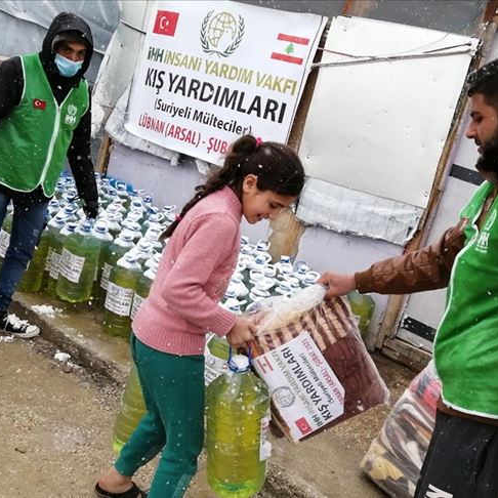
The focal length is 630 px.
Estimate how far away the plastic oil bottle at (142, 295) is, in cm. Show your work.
Opposite edges: (151, 268), (132, 320)
Actual size ≈ 39.6 cm
Size in the image = √((151 - 132)² + (320 - 268)²) = 55 px
Depth = focal length · actual size / size in the image = 630 · 39.6 / 55 = 453.6 cm
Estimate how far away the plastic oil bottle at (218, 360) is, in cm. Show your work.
Opposite edges: (214, 334), (208, 385)
Actual size ≈ 28.7 cm
Size in the image = √((214 - 208)² + (385 - 334)²) = 51 px
Depth = focal length · actual size / size in the image = 630 · 28.7 / 51 = 354.5 cm
